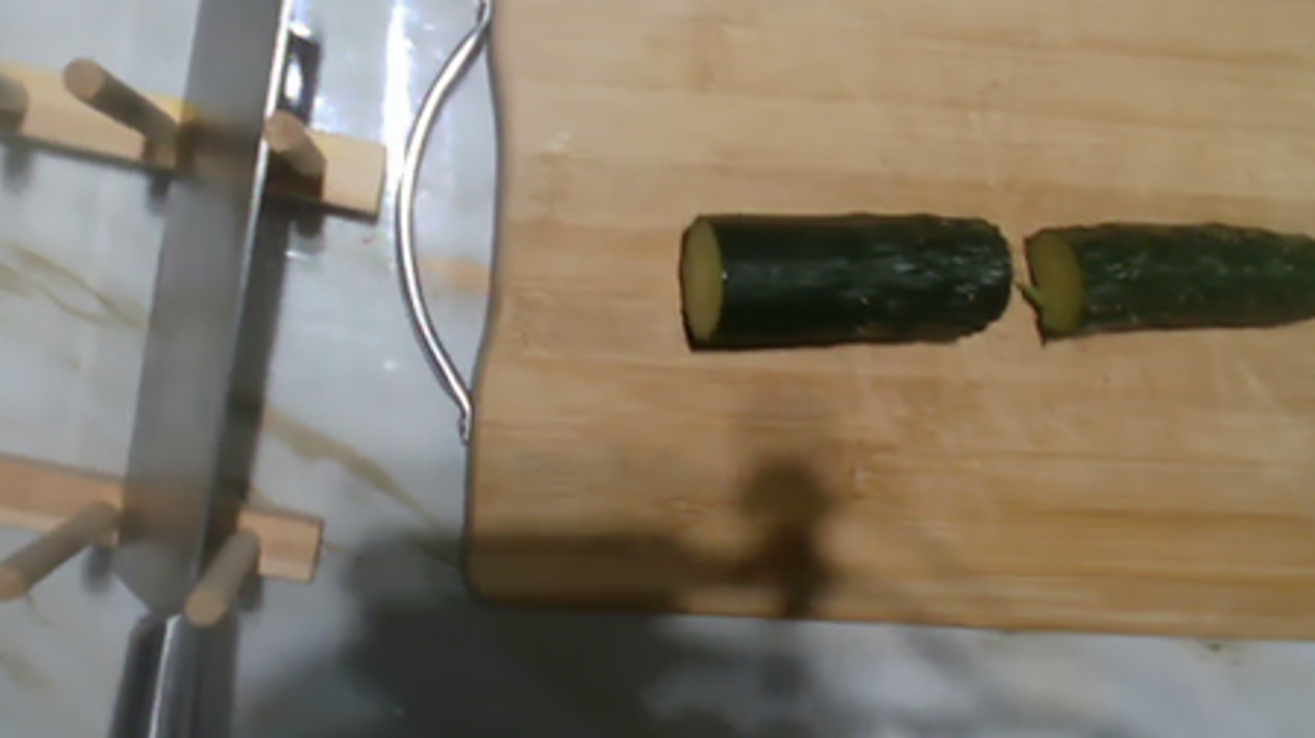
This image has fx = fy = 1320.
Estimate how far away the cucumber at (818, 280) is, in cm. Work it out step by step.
Actual size ≈ 9.0 cm
Edge pixels: (683, 283), (1011, 277)
Size in pixels = √((1011 - 683)² + (283 - 277)²) = 328 px
Depth = focal length · actual size / size in pixels = 1320 · 9.0 / 328 = 36.2 cm
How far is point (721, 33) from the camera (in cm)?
38.7
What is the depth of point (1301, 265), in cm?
38.9
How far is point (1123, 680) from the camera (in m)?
0.444
